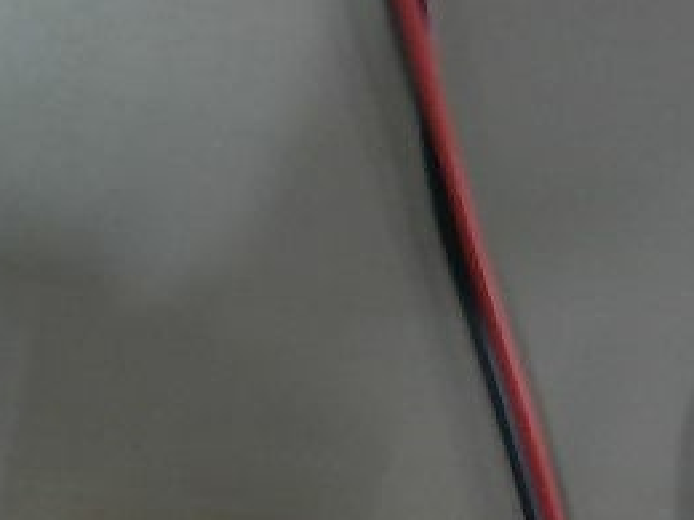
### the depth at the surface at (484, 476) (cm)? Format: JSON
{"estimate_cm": 16.8}

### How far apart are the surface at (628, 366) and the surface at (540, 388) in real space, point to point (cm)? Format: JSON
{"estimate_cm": 1.2}

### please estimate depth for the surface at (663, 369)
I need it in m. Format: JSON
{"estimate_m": 0.166}

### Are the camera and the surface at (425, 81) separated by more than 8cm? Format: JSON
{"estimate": true}

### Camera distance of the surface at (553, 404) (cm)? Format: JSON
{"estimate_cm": 16.6}

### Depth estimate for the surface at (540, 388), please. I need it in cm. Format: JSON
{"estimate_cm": 16.5}

